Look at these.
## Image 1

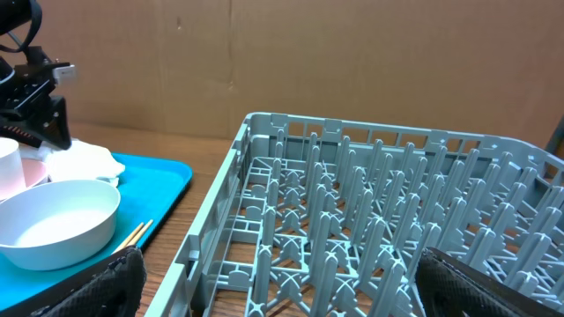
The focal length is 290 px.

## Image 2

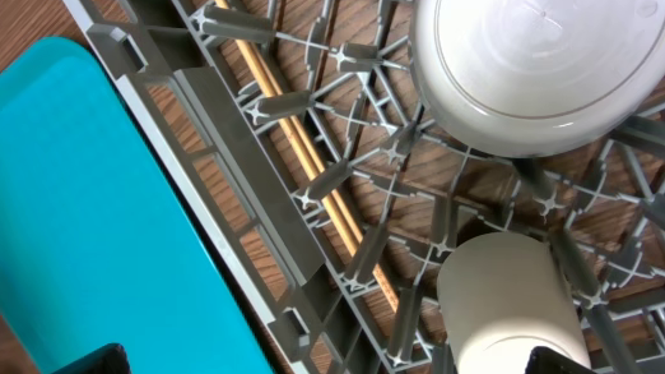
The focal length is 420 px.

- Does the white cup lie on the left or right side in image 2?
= right
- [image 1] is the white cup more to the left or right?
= left
